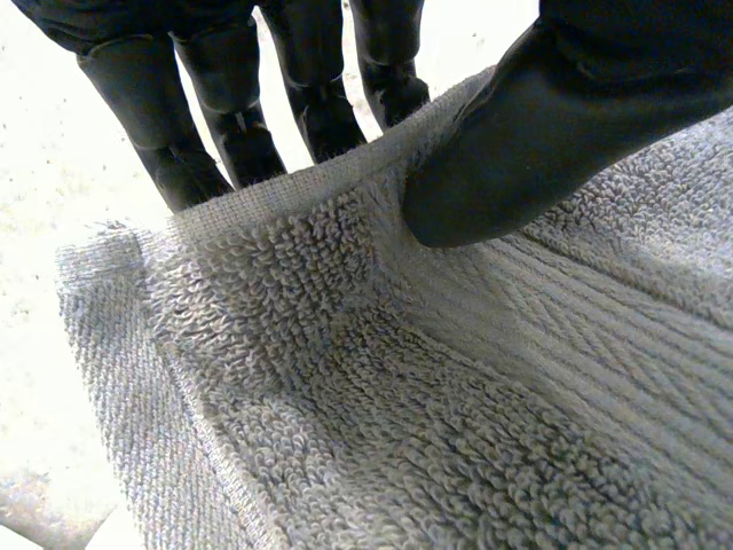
Which one is more distant from the lens: the surface at <487, 62> or the surface at <14, 416>?
(a) the surface at <14, 416>
(b) the surface at <487, 62>

(b) the surface at <487, 62>

Checking: how far is the surface at <14, 416> from the surface at <487, 62>?
(a) 698 mm
(b) 401 mm

(a) 698 mm

Estimate how far from the lens the surface at <57, 47> is.
(a) 1581 mm
(b) 439 mm
(c) 833 mm

(b) 439 mm

Would the surface at <83, 128> be more than 820 mm from the camera in this shot?
(a) No
(b) Yes

(a) No

How far does the camera sit from the surface at <33, 269>?
(a) 445 mm
(b) 223 mm

(a) 445 mm

I'm wondering how far the surface at <68, 197> is from the surface at <83, 128>.
(a) 71 mm
(b) 128 mm
(c) 39 mm

(a) 71 mm

